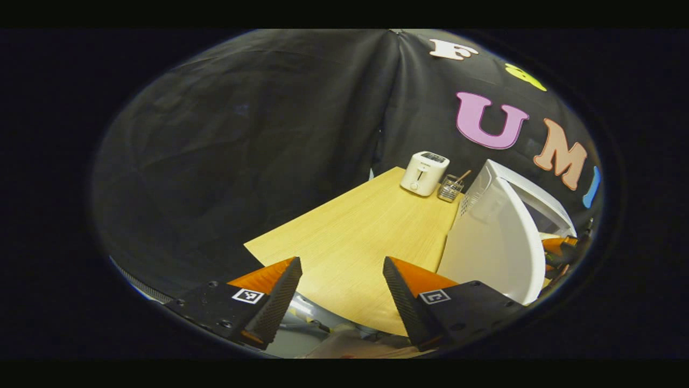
In camera coordinates, point x=406, y=175 has a depth of 60 cm.
Point x=354, y=221 is at a depth of 43 cm.
Point x=448, y=255 has a depth from the camera of 31 cm.
